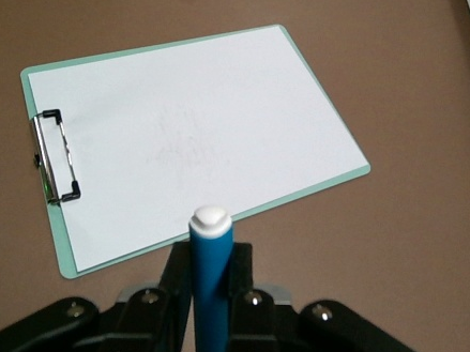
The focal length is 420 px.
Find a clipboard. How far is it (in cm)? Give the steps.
Position in the image: (156, 133)
Edges: (40, 176), (316, 80)
Size in the image = √((316 - 40)² + (176 - 80)²) = 292 px
Physical size ≈ 31.0 cm
Depth = focal length · physical size / size in the image = 420 · 31.0 / 292 = 44.6 cm
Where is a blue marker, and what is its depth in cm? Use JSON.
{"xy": [211, 232], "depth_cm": 14.0}
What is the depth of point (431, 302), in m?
0.372
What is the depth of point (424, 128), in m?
0.487
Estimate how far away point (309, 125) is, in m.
0.454
